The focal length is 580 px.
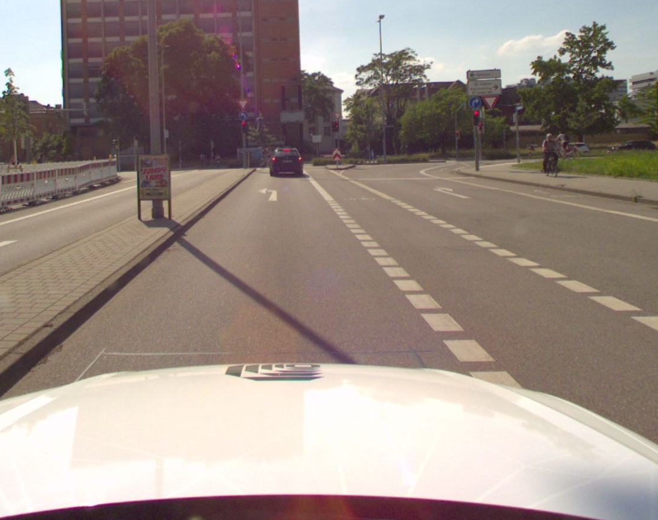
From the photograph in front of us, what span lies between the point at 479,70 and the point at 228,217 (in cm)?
2174

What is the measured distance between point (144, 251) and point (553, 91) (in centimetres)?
7223

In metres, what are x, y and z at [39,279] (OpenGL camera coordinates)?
(-3.11, -0.22, -6.05)

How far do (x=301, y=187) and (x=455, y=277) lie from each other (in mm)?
14543

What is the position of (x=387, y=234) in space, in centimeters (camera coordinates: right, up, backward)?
(97, 46, -1031)

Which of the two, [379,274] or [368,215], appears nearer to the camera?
[379,274]

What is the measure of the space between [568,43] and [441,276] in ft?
247

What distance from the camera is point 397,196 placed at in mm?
17592

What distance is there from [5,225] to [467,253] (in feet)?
32.1

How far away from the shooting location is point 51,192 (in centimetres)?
1916

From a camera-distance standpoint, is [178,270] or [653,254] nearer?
[178,270]

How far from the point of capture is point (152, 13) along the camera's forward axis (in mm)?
10693

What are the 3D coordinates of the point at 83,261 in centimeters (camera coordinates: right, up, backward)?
(-300, -3, -690)

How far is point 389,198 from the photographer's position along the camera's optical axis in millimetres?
17063

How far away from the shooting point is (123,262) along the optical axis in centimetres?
697

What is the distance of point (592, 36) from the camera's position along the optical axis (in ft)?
230

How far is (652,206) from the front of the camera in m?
14.6

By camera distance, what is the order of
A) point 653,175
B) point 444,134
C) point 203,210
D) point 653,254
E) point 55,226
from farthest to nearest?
point 444,134 > point 653,175 > point 203,210 > point 55,226 > point 653,254

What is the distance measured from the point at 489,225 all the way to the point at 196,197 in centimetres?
815

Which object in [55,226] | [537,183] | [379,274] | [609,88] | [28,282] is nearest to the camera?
[28,282]

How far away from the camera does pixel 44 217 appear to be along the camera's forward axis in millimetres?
13478

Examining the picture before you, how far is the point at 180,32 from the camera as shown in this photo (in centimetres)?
7091
